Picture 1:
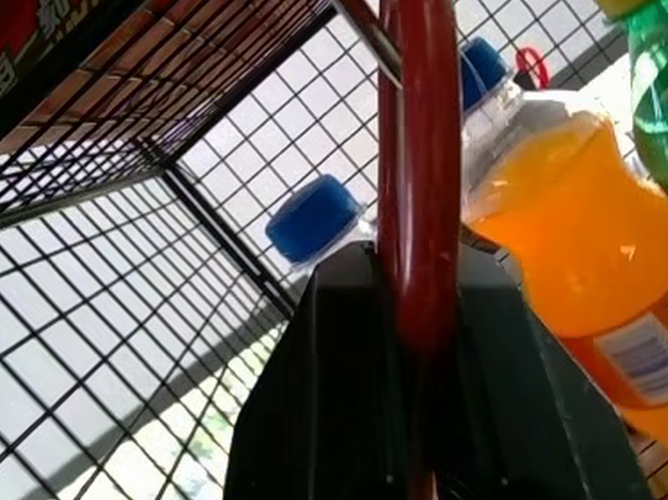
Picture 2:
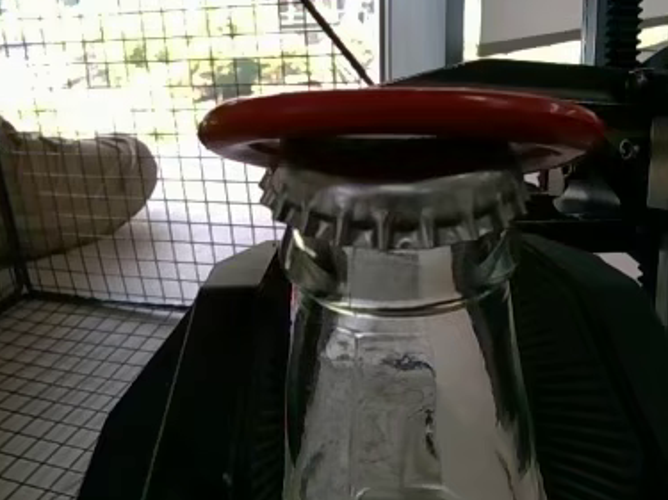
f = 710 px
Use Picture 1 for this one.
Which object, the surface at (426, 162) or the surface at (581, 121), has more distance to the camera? The surface at (581, 121)
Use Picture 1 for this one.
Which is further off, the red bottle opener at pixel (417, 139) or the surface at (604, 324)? The surface at (604, 324)
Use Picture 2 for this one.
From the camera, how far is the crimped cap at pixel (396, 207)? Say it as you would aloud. Seventy-one millimetres
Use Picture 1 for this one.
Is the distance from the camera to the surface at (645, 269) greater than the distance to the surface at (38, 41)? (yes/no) Yes
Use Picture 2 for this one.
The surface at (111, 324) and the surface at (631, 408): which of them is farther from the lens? The surface at (111, 324)
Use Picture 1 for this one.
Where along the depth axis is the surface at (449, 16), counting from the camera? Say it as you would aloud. Sixty-eight millimetres
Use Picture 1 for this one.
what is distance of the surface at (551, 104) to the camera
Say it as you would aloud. Two hundred thirty millimetres
